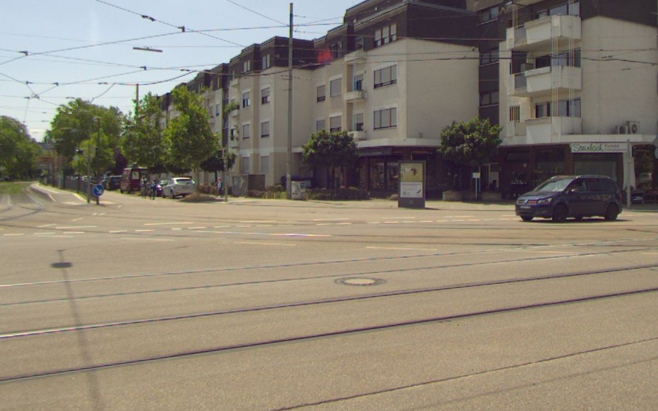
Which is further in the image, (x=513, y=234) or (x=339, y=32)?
(x=339, y=32)

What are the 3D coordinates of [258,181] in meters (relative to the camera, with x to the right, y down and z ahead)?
(-5.08, -1.67, 44.13)

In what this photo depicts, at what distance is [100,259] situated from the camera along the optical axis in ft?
32.9

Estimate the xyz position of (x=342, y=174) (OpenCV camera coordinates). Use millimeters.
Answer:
(1023, -2203, 45403)

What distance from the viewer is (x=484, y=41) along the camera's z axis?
40.6 meters

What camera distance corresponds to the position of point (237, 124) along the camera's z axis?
55529 millimetres

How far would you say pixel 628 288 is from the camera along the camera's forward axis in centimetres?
787

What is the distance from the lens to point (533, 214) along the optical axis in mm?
22299

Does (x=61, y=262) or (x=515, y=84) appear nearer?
(x=61, y=262)

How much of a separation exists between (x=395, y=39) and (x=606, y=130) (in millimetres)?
14533

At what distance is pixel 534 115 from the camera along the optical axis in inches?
1356

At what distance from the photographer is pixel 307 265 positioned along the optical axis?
31.4 ft

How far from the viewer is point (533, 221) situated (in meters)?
18.8

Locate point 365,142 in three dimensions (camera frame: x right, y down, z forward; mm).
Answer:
(2501, -4112, 40961)

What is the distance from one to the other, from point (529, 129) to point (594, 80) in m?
4.38

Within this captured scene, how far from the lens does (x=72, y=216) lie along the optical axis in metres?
19.2

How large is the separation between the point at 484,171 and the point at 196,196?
63.2 ft

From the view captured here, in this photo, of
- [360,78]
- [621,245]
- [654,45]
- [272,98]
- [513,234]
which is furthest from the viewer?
[272,98]

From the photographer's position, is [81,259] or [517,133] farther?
[517,133]

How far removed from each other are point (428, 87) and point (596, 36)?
11.0 meters

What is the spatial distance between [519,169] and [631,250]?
27.3 meters

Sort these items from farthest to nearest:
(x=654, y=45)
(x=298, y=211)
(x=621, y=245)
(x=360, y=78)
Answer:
(x=360, y=78), (x=654, y=45), (x=298, y=211), (x=621, y=245)

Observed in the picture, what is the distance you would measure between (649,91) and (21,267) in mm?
35717
